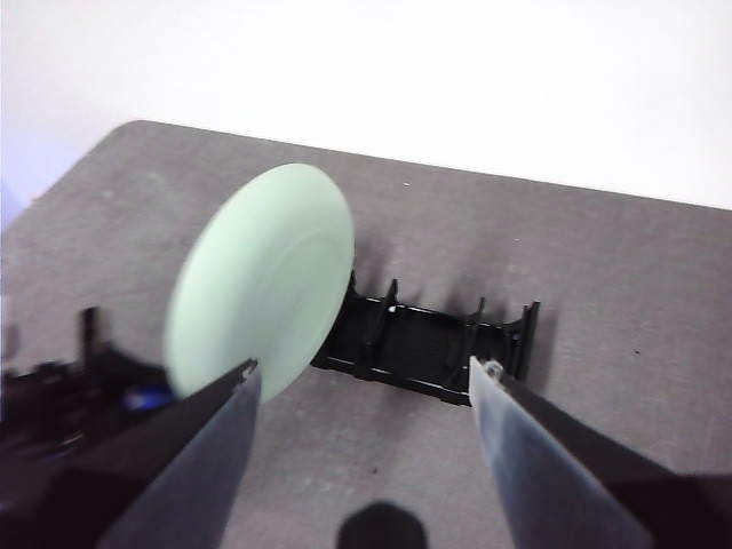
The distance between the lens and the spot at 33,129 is 1.223 m.
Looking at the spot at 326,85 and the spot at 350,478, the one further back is the spot at 326,85.
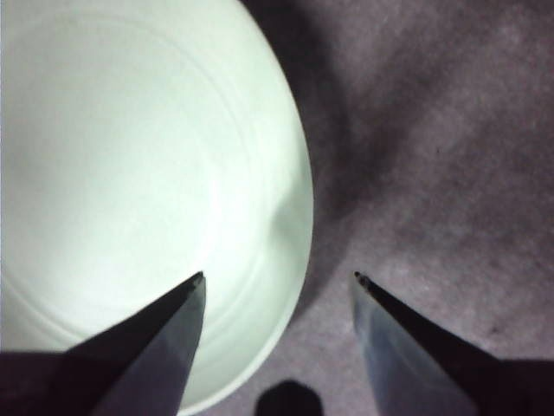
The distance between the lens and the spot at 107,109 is 0.171 m.
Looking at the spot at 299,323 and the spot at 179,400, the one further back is the spot at 299,323.
